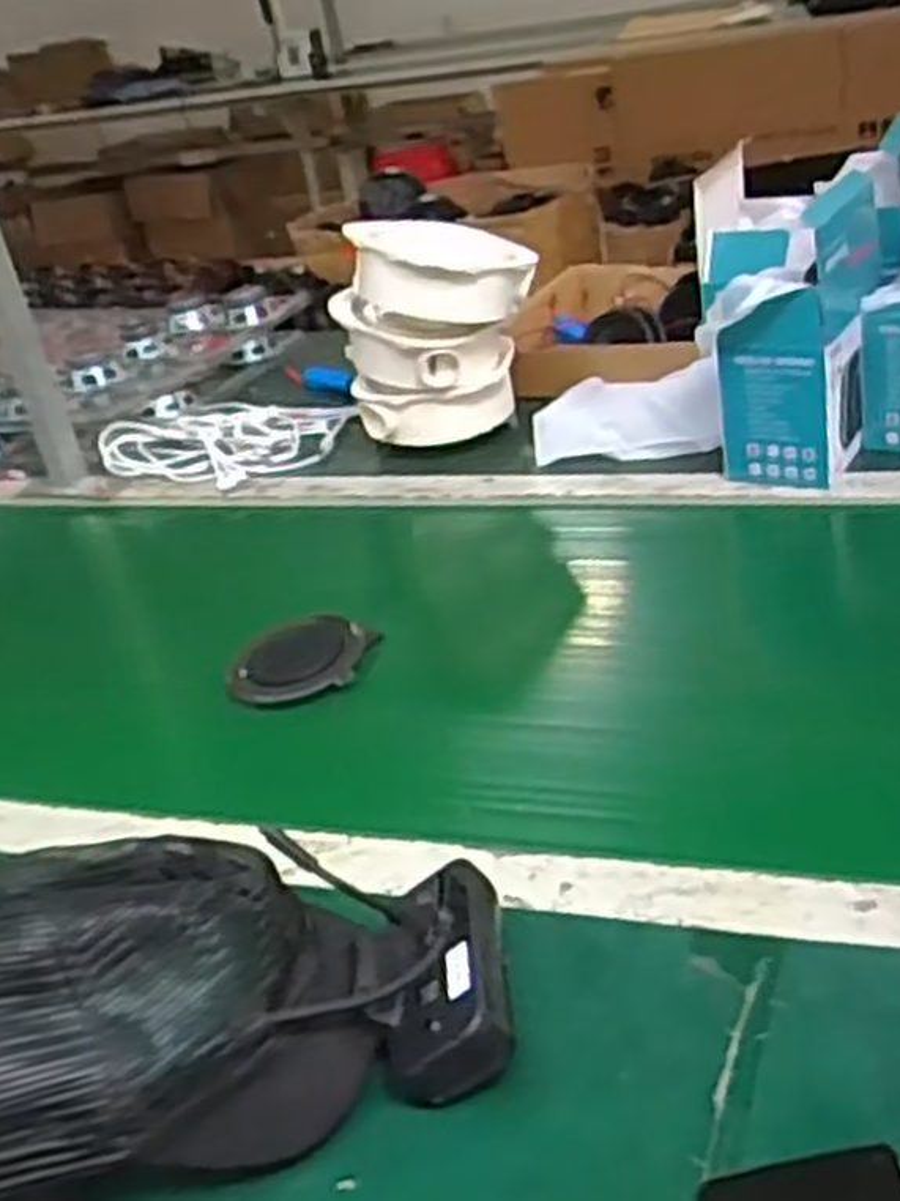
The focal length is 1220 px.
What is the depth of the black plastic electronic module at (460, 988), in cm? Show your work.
Edges: (451, 862), (449, 1103)
Physical size ~ 10.3 cm
Size in pixels = sqrt((451 - 449)**2 + (1103 - 862)**2) = 241 px
Depth = focal length * physical size / size in pixels = 1220 * 10.3 / 241 = 52.1 cm
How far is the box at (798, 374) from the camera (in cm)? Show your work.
Edges: (793, 290), (793, 488)
Physical size ~ 14.9 cm
Size in pixels = 488 - 290 = 198 px
Depth = focal length * physical size / size in pixels = 1220 * 14.9 / 198 = 91.8 cm
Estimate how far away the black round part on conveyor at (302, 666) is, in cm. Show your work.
Edges: (226, 683), (380, 635)
Physical size ~ 10.6 cm
Size in pixels = sqrt((380 - 226)**2 + (683 - 635)**2) = 161 px
Depth = focal length * physical size / size in pixels = 1220 * 10.6 / 161 = 80.3 cm
